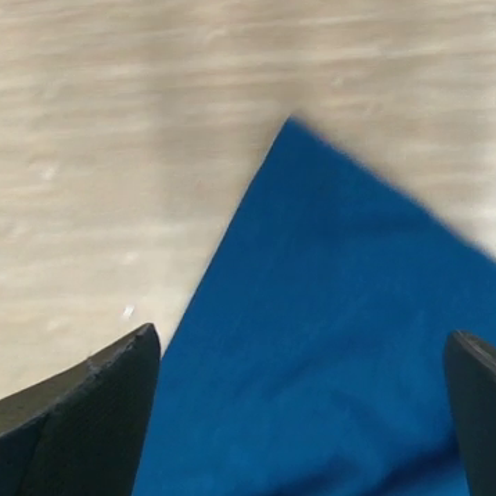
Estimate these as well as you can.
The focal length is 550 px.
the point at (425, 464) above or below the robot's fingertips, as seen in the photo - below
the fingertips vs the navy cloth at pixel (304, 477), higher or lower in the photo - higher
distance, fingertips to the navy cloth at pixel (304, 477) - 15 centimeters
